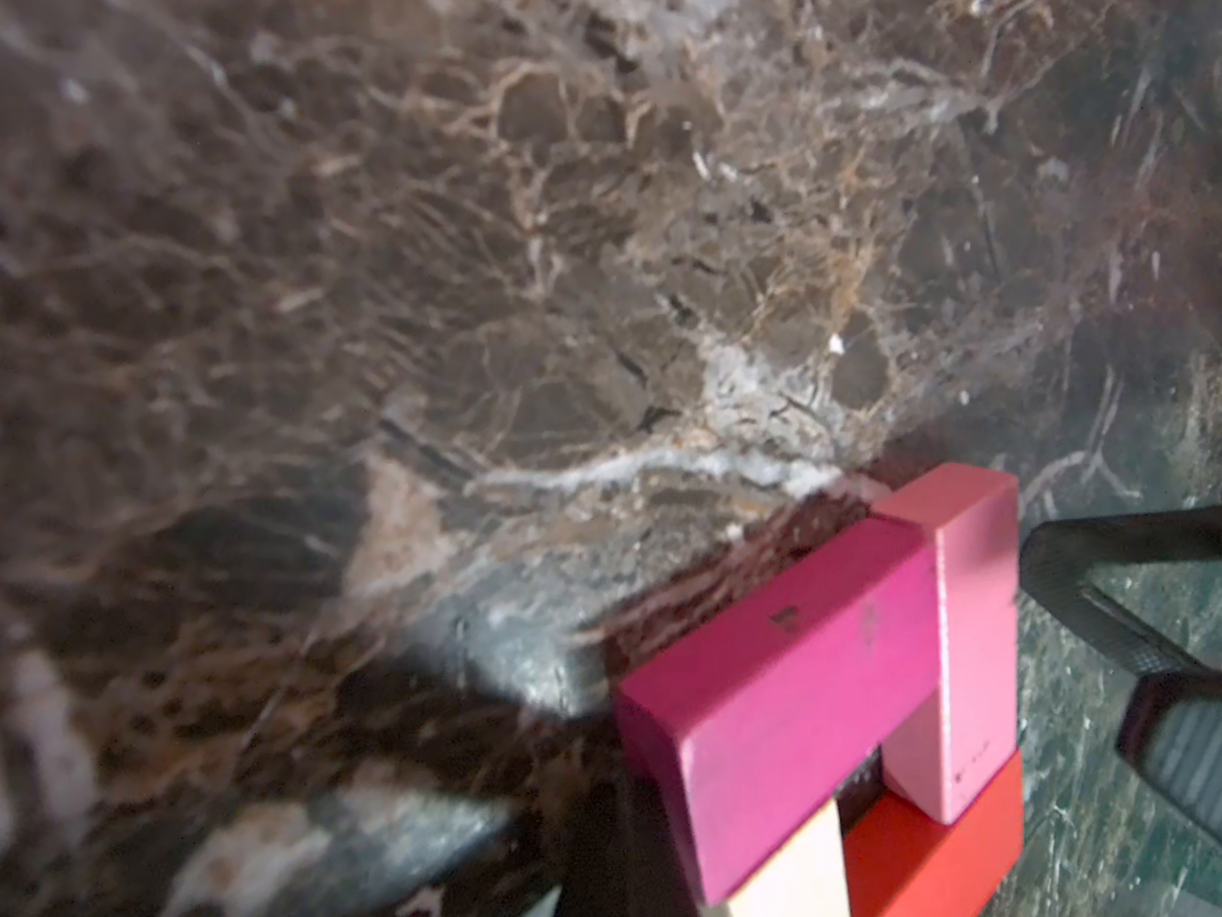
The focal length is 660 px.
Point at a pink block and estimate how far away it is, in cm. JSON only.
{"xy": [766, 702], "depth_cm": 9.4}
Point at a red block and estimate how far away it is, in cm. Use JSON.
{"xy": [924, 871], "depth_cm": 12.8}
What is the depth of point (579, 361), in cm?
8.6
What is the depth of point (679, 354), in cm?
9.6
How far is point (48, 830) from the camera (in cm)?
6.0
